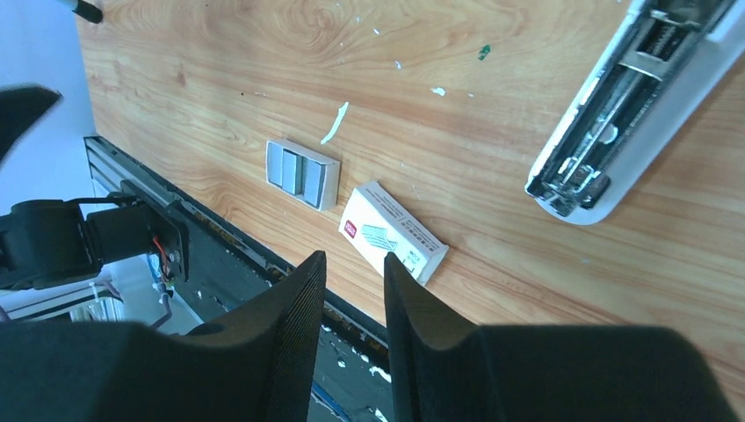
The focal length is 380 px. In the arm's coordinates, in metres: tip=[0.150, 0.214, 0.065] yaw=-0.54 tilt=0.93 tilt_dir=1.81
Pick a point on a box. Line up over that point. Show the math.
Box: pixel (379, 226)
Spot straight below the gripper: (417, 234)
Offset right in the picture ≈ -0.019 m
Offset up in the picture ≈ 0.000 m
Picture right, in the arm's axes = (cos(yaw), sin(yaw)) = (cos(-0.54), sin(-0.54)) = (0.858, -0.514)
Picture up, in the arm's axes = (-sin(yaw), cos(yaw)) = (0.514, 0.858)
Move = offset right × picture right + offset up × picture up = -0.019 × (0.858, -0.514) + 0.000 × (0.514, 0.858) = (-0.016, 0.010) m
New position = tip + move = (0.150, 0.214) + (-0.016, 0.010) = (0.134, 0.224) m
Distance to move = √((-0.016)² + 0.010²) = 0.019 m
Lined up already (within 0.02 m)? 0.019 < 0.02, so yes
